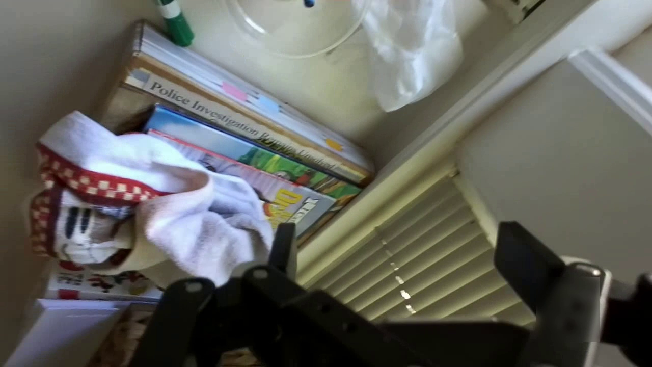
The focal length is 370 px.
Give the depth of the white plastic bag at (x=412, y=56) relative to the camera. In centimetres, please.
35.8
Say the depth of the crumpled white towel at (x=203, y=214). In centimetres, please.
36.1
Could you estimate how far the spot at pixel (x=152, y=241) is from the camera? In centimetres, please.
33.5
